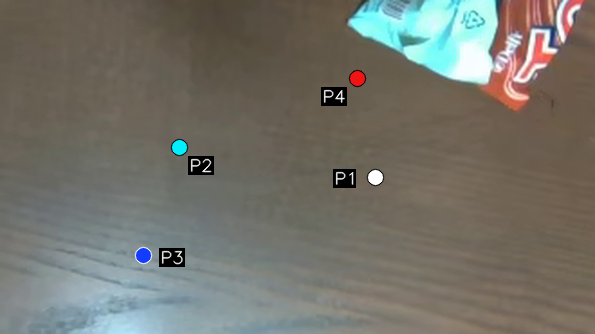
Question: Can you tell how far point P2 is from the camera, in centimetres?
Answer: about 32.5 centimetres

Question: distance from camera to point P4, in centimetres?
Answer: about 34.1 centimetres

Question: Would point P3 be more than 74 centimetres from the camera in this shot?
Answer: no

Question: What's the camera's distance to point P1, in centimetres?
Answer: about 34.4 centimetres

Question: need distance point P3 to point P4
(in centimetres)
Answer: about 15.8 centimetres

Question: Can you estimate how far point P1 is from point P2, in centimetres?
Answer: about 11.4 centimetres

